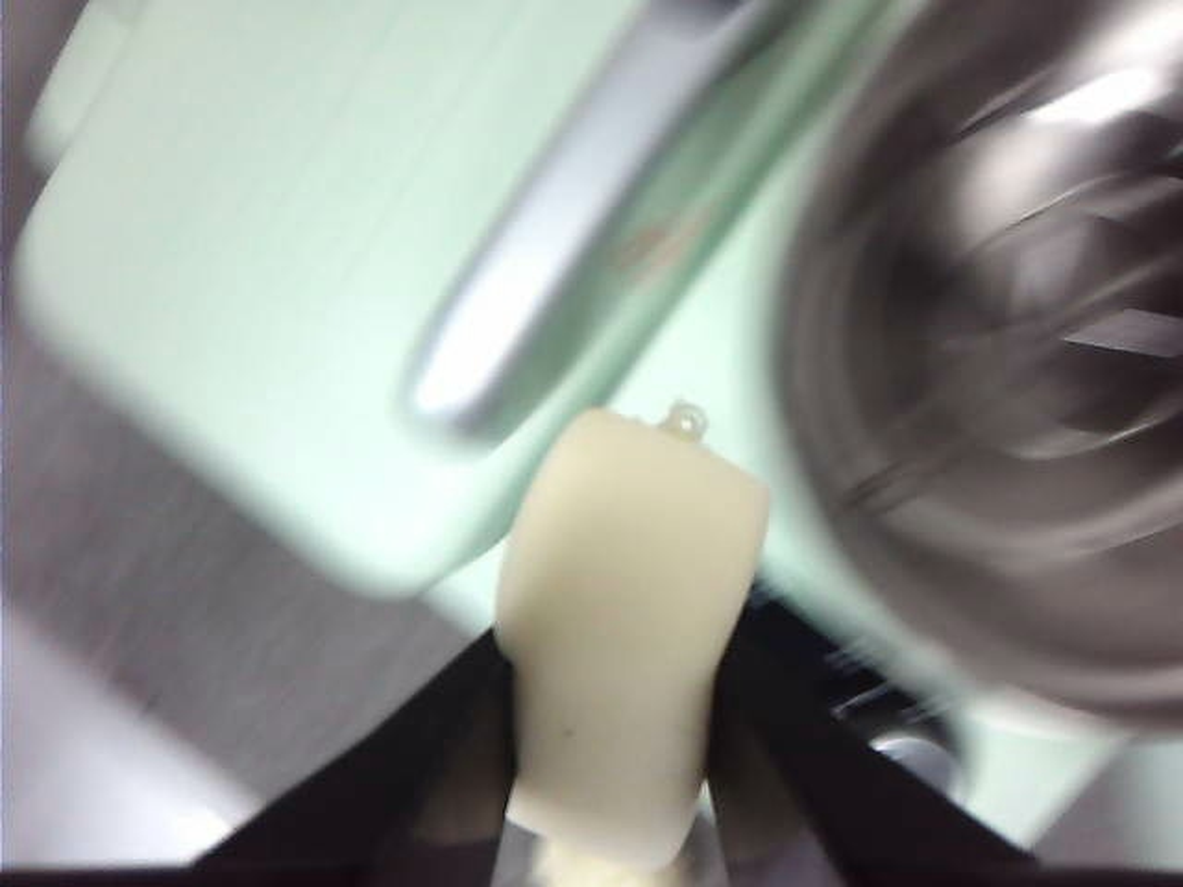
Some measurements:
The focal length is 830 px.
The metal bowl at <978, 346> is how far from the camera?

0.196 m.

